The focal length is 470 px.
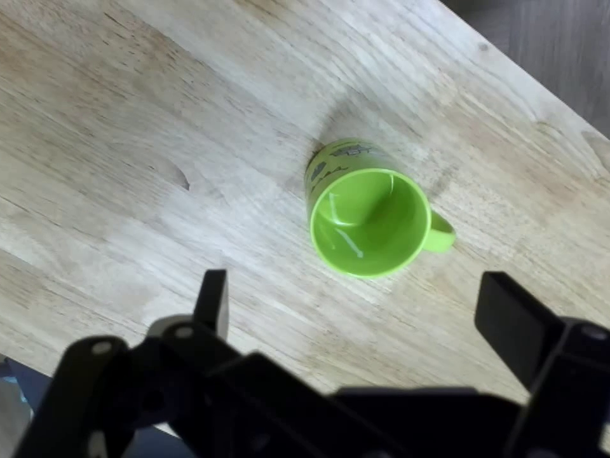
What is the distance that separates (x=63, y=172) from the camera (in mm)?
402

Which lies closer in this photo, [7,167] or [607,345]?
[607,345]

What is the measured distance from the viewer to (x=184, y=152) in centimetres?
40.2

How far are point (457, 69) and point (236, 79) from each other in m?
0.18

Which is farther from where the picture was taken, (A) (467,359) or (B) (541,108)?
(A) (467,359)

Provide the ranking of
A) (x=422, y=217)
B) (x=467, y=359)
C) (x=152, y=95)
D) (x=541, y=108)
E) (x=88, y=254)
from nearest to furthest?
(x=422, y=217)
(x=152, y=95)
(x=541, y=108)
(x=88, y=254)
(x=467, y=359)

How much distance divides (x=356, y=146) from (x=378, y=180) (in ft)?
0.17

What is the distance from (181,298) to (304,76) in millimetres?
245

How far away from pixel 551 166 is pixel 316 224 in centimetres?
22.4

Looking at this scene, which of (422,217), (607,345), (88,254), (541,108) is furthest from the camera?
(88,254)

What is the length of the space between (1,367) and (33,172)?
1.880 feet

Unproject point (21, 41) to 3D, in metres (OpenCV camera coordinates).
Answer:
(-0.227, -0.150, 0.357)

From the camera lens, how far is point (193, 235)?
435 millimetres

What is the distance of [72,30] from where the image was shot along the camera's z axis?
0.36m

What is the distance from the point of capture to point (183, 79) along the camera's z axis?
378mm

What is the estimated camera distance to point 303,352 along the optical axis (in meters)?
0.50

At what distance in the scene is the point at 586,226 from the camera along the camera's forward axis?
453 millimetres

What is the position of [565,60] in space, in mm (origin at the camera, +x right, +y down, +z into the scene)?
(564, -367, 1066)

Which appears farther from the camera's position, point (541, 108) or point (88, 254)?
point (88, 254)

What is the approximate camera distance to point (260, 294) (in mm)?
465

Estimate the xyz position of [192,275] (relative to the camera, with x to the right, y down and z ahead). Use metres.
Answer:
(-0.111, 0.045, 0.452)

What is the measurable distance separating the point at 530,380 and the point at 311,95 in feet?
0.99

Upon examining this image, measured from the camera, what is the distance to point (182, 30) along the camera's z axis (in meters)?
0.36
